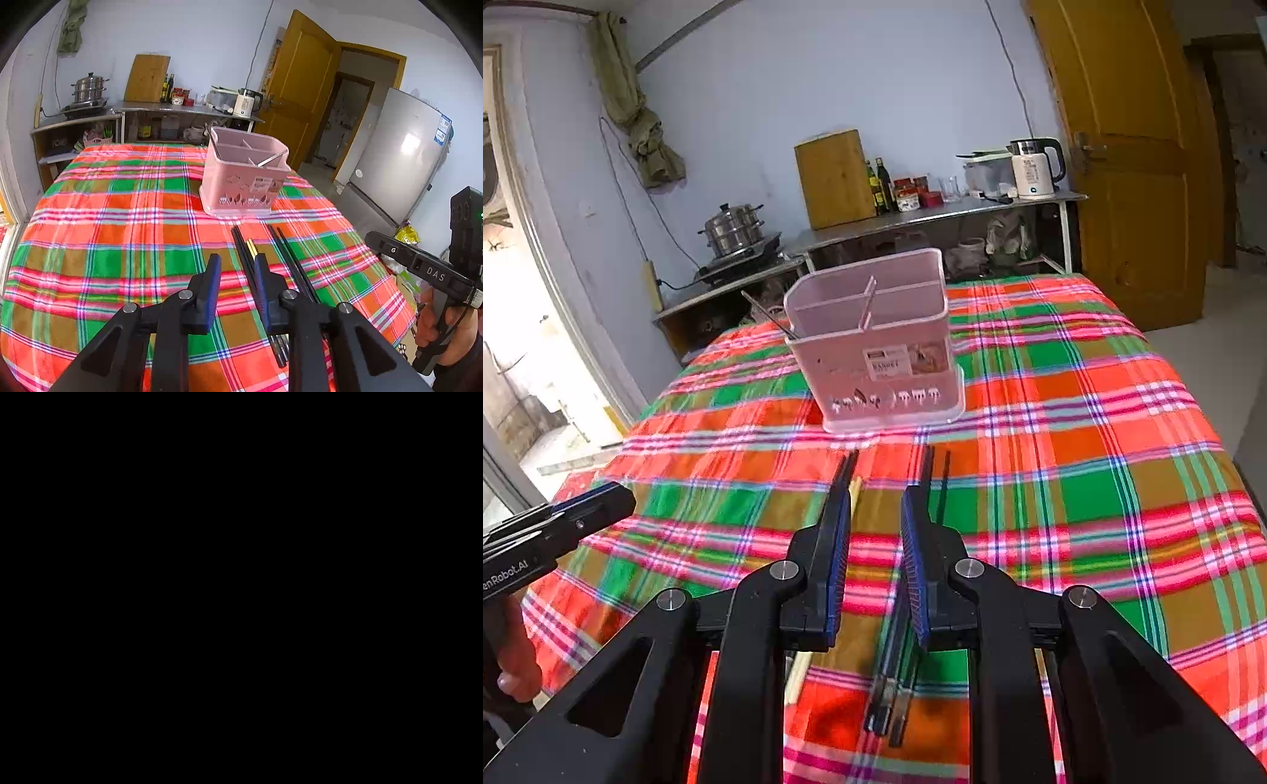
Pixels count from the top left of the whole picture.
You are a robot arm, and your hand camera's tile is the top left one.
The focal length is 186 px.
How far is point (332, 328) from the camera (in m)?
0.06
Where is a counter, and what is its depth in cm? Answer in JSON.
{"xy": [169, 107], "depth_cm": 114.5}
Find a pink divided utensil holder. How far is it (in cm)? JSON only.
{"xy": [245, 181], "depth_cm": 32.2}
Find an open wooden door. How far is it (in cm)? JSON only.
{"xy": [299, 90], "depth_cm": 148.7}
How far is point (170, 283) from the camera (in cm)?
21.6
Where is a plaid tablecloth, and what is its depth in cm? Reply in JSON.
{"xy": [120, 211], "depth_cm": 27.9}
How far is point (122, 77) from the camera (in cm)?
101.2
